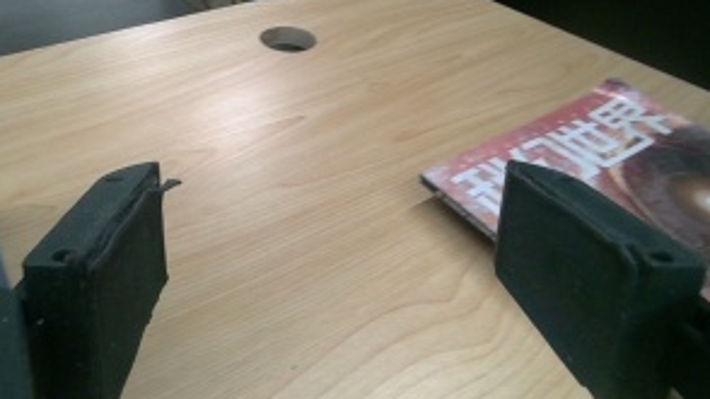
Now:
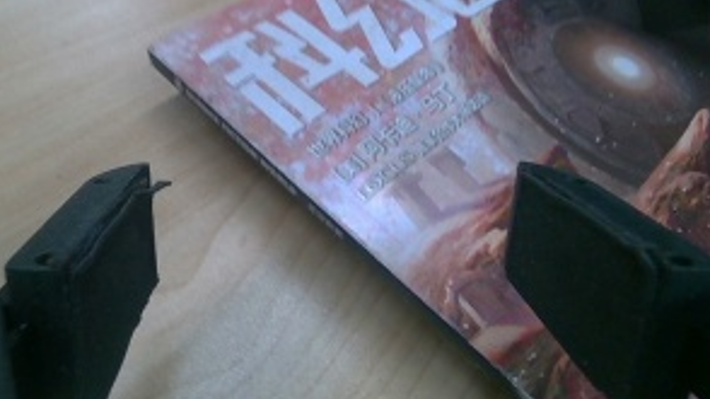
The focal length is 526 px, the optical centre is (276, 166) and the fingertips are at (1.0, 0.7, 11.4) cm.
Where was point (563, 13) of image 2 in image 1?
[673, 168]
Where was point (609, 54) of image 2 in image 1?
[706, 195]
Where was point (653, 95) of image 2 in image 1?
out of view
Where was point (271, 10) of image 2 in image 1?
[485, 157]
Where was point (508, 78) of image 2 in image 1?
[636, 205]
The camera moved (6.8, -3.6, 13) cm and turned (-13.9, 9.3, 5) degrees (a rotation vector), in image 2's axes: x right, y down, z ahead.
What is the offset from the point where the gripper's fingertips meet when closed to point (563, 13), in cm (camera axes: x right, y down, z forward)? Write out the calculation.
In image 1: (673, 168)
Lens distortion: small
Without the rotation = (673, 168) rotated by (13.9, -9.3, -5) degrees = (557, 15)
Disparity in x = 557 - 563 = -6 px, too small to triangulate
Depth ~ 19.3 cm
Right of the camera = (x - centre x) * depth / focal length = (563 - 276) * 19.3 / 526 = 10.5 cm
Down from the camera = (y - centre y) * depth / focal length = (13 - 166) * 19.3 / 526 = -5.6 cm
Offset = (right, down, depth) - fingertips = (10.5, -5.6, 19.3) - (1.0, 0.7, 11.4) = (9.5, -6.3, 7.9) cm
Would the fingertips close on that exact spot? no
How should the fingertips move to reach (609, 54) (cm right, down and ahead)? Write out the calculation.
In image 1: (706, 195)
Lens distortion: small, but the point shifts too little to triangulate reliably
Depth ~ 18.1 cm
Right of the camera = (x - centre x) * depth / focal length = (609 - 276) * 18.1 / 526 = 11.5 cm
Down from the camera = (y - centre y) * depth / focal length = (54 - 166) * 18.1 / 526 = -3.9 cm
Offset = (right, down, depth) - fingertips = (11.5, -3.9, 18.1) - (1.0, 0.7, 11.4) = (10.5, -4.6, 6.7) cm
Would the fingertips close on that exact spot? no
